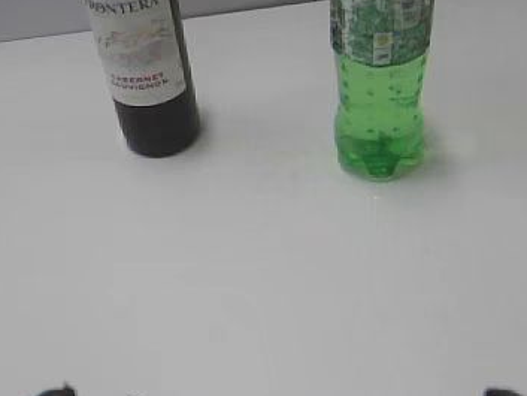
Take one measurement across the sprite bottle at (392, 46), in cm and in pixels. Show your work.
Real size ≈ 5.8 cm
Endpoints: (333, 46), (427, 46)
Apparent size = 427 - 333 = 94 px
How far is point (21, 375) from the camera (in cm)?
42.8
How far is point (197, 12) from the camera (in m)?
0.71
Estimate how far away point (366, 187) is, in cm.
52.3
